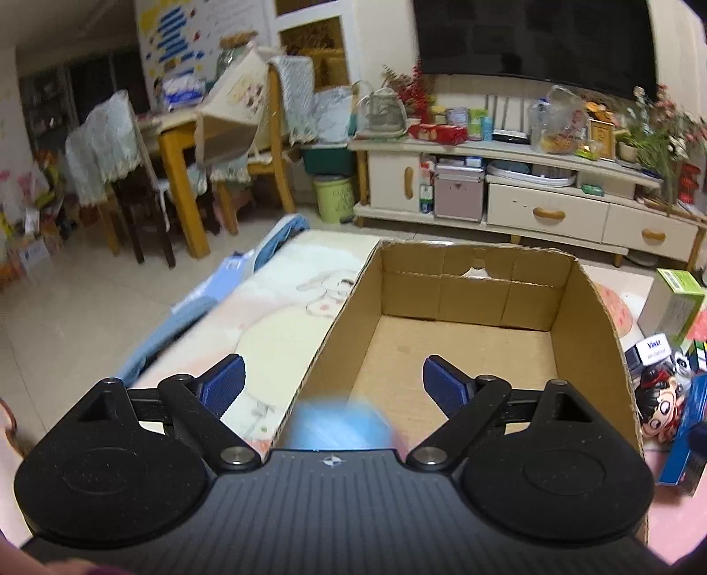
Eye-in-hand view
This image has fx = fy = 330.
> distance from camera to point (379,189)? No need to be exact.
Approx. 144 cm.
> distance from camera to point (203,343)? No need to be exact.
Approx. 37 cm.
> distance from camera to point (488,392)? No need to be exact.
Approx. 9 cm.
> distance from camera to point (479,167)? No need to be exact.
Approx. 115 cm.
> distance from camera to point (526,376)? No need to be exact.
Approx. 27 cm.
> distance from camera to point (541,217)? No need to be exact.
Approx. 106 cm.
